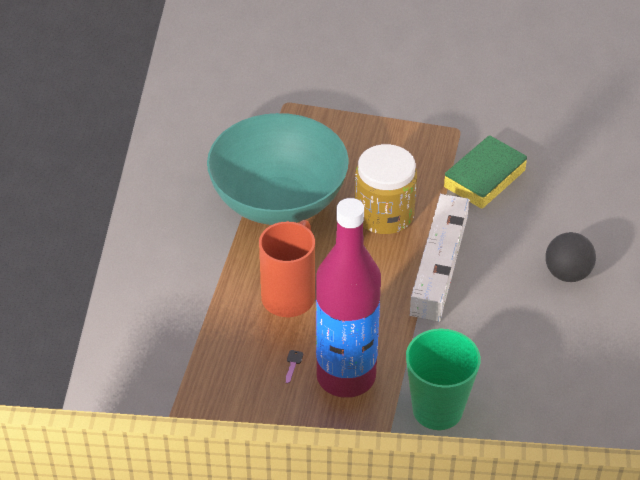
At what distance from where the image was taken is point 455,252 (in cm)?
191.7

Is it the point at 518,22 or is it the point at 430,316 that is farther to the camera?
the point at 518,22

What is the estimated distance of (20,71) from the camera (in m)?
3.154

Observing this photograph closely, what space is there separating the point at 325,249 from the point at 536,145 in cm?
37.3

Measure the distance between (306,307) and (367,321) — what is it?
201 mm

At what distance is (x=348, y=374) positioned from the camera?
1764 millimetres

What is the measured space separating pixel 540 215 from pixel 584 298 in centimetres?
15.8

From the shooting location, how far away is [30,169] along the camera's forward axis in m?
2.946

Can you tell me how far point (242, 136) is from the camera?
2046 millimetres

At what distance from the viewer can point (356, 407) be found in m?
1.788

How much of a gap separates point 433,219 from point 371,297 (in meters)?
0.311

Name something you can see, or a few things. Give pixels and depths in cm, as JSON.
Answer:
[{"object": "box", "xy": [439, 258], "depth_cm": 190.5}, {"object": "mug", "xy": [287, 278], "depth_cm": 183.1}]

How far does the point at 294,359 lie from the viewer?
183.6 cm

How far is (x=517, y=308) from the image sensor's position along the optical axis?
1899 mm

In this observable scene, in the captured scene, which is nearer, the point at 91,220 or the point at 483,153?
the point at 483,153

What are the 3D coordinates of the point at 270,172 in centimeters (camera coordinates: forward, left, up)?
(206.2, 7.1, 9.7)

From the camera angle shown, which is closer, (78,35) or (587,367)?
(587,367)

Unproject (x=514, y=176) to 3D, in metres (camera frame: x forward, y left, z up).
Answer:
(2.052, -0.277, 0.090)
